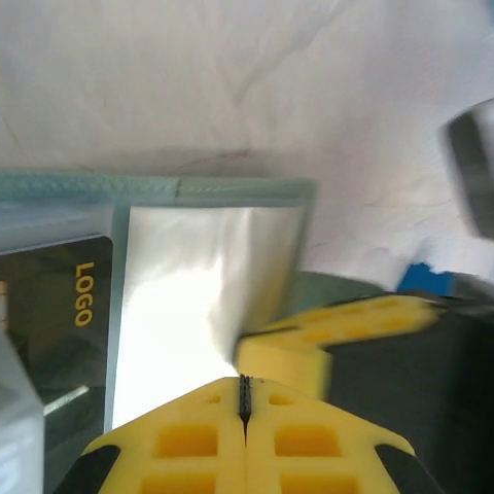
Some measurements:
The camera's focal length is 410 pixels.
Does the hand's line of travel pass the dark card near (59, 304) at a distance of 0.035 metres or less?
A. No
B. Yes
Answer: A
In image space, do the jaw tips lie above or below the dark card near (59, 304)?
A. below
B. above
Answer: A
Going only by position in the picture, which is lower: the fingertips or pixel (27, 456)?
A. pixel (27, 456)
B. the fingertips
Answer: A
